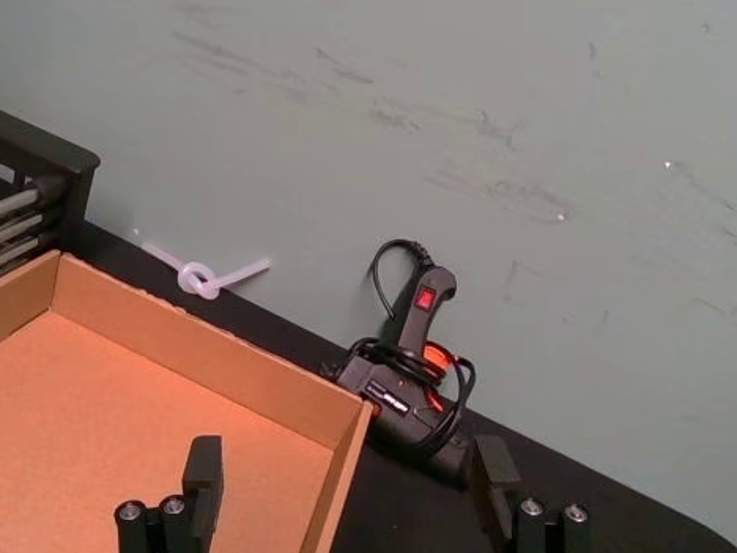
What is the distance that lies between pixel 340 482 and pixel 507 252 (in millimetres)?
180

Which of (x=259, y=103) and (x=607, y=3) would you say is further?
(x=259, y=103)

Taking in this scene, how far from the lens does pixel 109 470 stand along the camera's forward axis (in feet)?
0.921

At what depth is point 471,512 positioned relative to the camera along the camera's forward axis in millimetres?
353

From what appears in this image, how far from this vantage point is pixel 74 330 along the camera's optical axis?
35.2cm

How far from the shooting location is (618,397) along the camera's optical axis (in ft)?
1.330

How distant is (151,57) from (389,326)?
0.792ft

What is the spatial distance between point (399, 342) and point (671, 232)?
0.542 feet

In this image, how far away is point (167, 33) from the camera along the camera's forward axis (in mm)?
393

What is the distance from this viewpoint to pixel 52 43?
416 millimetres

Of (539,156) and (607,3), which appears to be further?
(539,156)

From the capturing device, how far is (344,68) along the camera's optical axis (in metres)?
0.372

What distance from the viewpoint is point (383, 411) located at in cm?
35.5

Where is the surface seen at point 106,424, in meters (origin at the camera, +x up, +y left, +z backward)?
(-0.074, 0.132, -0.303)

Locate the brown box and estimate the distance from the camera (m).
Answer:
[205,356], 0.347 m

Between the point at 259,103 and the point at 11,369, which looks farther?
the point at 259,103

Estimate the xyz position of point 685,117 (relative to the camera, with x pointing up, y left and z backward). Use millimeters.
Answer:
(84, -166, -335)

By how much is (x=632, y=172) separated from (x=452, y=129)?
10.2cm
